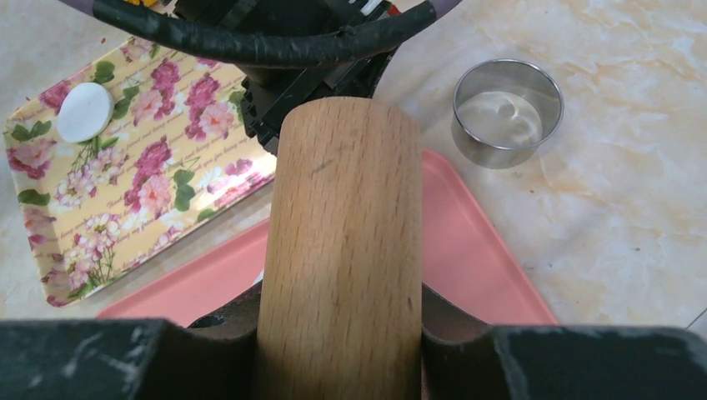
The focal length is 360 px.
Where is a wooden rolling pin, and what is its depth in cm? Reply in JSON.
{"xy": [339, 322], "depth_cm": 6.4}
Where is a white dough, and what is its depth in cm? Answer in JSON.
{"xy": [87, 106], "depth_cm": 33.8}
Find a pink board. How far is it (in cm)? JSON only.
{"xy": [472, 272], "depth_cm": 24.2}
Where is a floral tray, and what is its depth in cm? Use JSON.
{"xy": [121, 191], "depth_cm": 30.8}
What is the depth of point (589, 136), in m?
0.258
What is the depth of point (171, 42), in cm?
9.2
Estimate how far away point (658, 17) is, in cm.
27.6
